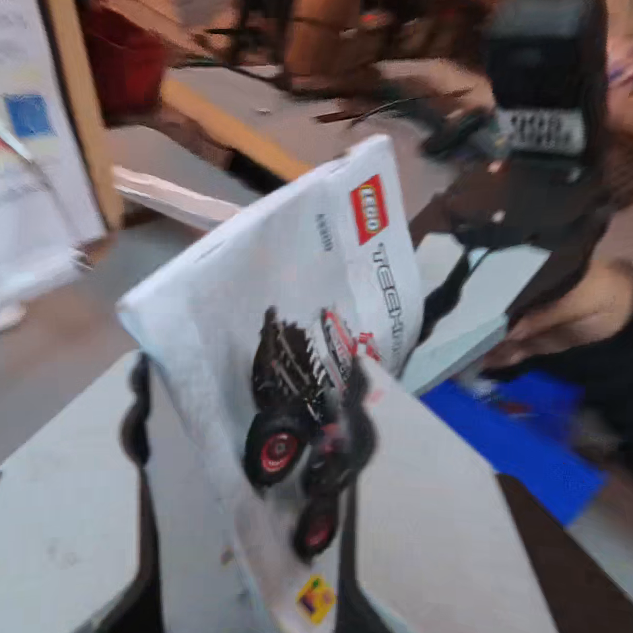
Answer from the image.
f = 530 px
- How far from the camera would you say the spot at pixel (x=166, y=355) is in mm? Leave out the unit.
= 141
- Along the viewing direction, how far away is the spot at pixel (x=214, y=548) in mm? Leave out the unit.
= 313
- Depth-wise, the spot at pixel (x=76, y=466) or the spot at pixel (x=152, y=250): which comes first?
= spot at pixel (x=76, y=466)
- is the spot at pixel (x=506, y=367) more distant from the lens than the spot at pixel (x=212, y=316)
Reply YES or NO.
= YES.
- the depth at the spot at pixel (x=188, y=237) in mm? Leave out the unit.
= 591
